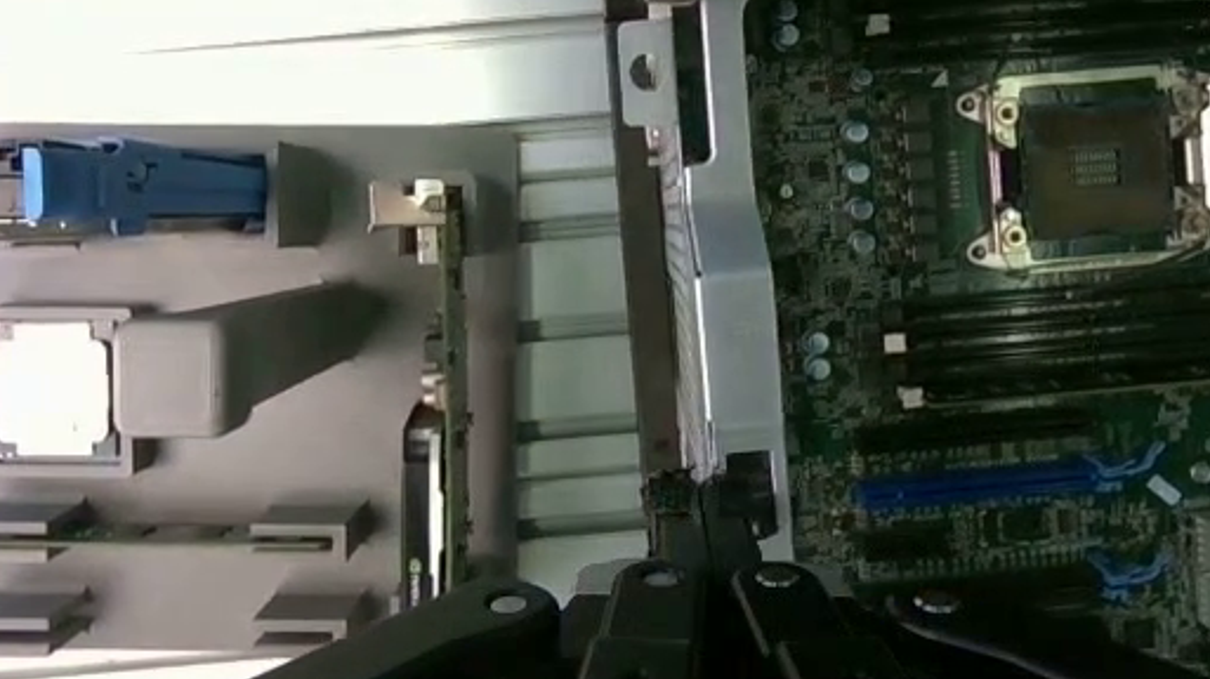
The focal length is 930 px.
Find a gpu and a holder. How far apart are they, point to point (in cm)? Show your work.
Gpu: pixel (439, 434), depth ≈ 29.3 cm
Holder: pixel (201, 366), depth ≈ 22.3 cm
Gap across the image ≈ 5.3 cm
Depth gap = 29.3 - 22.3 = 7.0 cm
Total distance = √(gap across the image² + depth gap²) = √(5.3² + 7.0²) = 8.8 cm
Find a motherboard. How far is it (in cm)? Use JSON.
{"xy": [1072, 366], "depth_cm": 35.1}
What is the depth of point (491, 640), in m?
0.09
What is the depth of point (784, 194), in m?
0.34
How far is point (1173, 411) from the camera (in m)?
0.35
